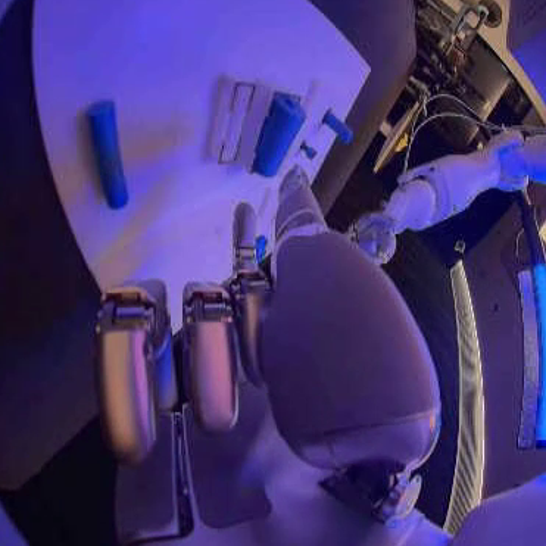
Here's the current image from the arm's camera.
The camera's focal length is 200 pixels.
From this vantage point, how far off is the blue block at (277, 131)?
I'd say 145mm.
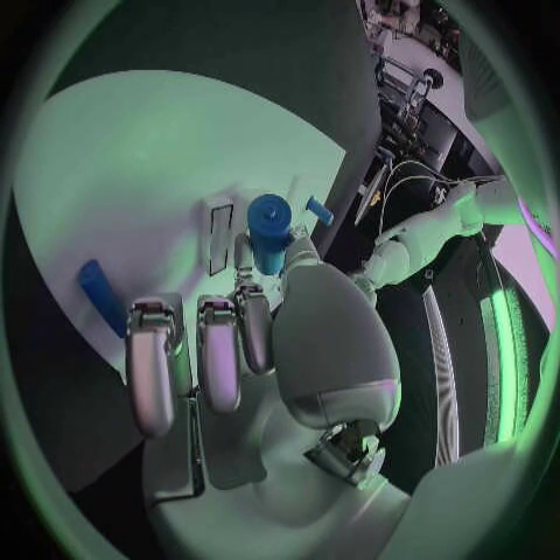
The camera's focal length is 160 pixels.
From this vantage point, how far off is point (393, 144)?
I'd say 434mm.
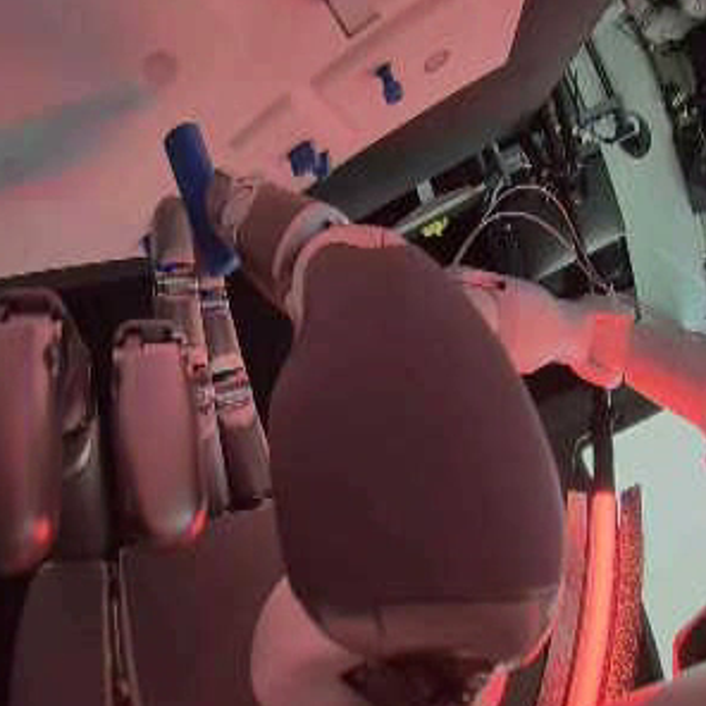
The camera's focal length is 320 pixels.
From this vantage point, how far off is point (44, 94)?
I'd say 68mm.
